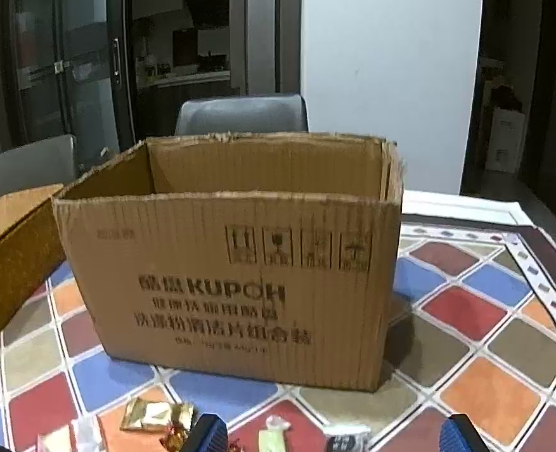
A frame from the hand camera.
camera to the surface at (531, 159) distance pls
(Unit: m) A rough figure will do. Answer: About 2.85m
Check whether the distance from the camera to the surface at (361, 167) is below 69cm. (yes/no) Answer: Yes
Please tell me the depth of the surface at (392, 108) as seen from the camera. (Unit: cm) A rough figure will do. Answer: About 129cm
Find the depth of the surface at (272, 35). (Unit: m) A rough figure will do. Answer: About 1.35m
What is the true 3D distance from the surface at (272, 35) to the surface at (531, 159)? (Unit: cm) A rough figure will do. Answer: About 263cm
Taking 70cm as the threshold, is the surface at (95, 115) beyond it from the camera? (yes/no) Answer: Yes
